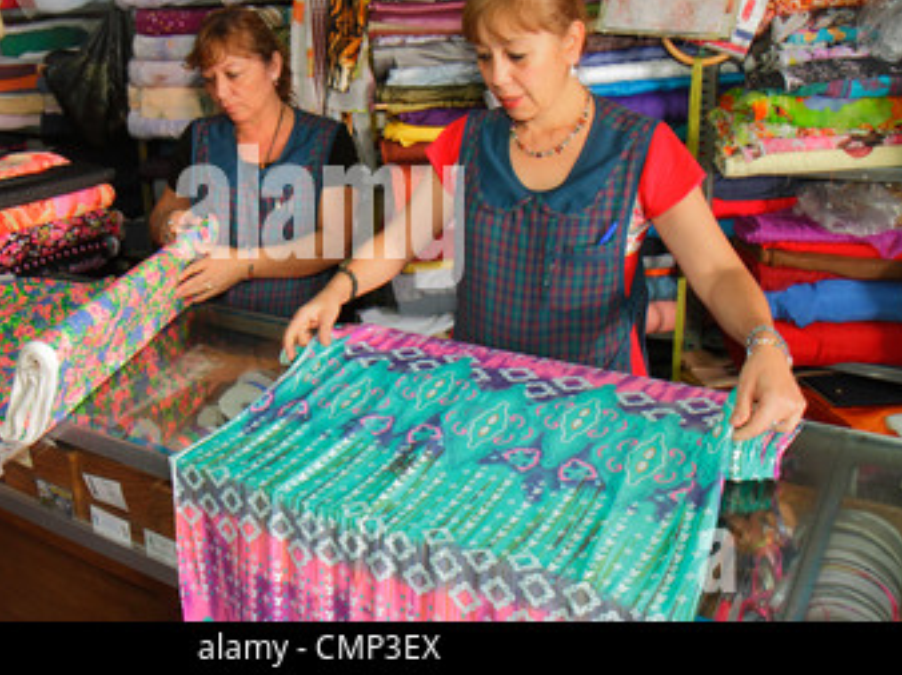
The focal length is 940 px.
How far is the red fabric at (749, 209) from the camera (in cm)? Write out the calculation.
Edge pixels: (712, 207), (793, 206)
Physical span ≈ 25.3 cm
Span in pixels = √((793 - 712)² + (207 - 206)²) = 81 px
Distance = focal length × physical span / span in pixels = 940 × 25.3 / 81 = 293.6 cm
